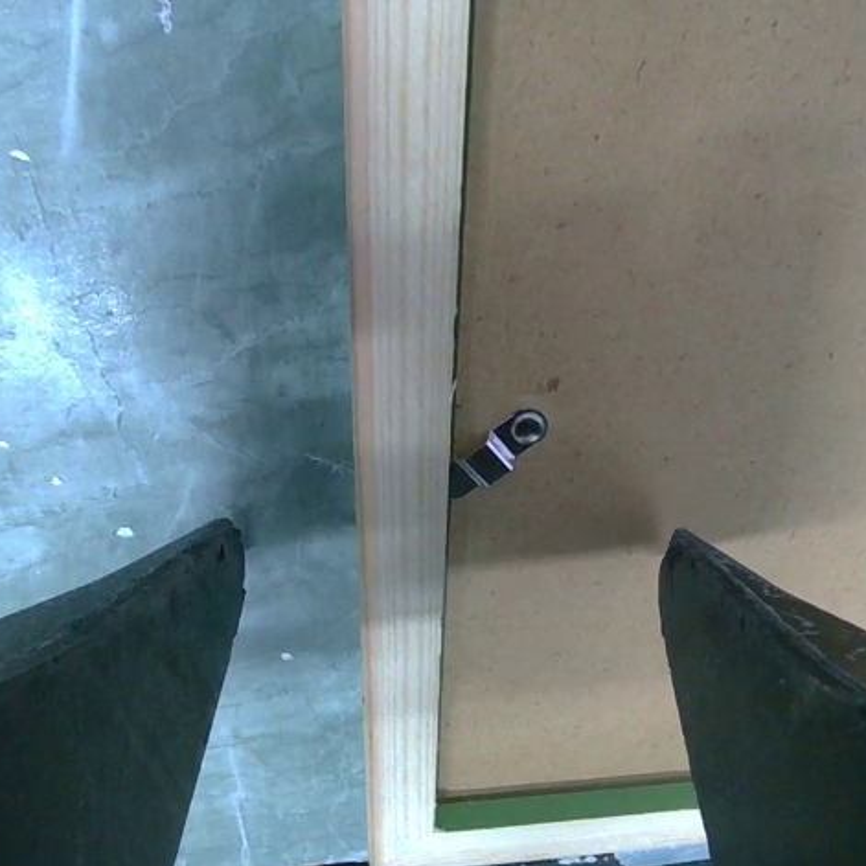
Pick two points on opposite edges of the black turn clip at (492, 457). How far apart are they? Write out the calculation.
True size ≈ 2.3 cm
Opposite edges: (450, 492), (544, 415)
Apparent size = √((544 - 450)² + (492 - 415)²) = 122 px
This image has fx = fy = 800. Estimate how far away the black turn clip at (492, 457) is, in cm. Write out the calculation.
Depth = focal length × true size / apparent size = 800 × 2.3 / 122 = 15.1 cm
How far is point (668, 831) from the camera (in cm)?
19.7
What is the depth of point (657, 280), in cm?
12.9
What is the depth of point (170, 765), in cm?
11.5
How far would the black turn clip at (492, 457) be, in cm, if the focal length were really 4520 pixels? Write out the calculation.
Depth = focal length × true size / apparent size = 4520 × 2.3 / 122 = 85.2 cm
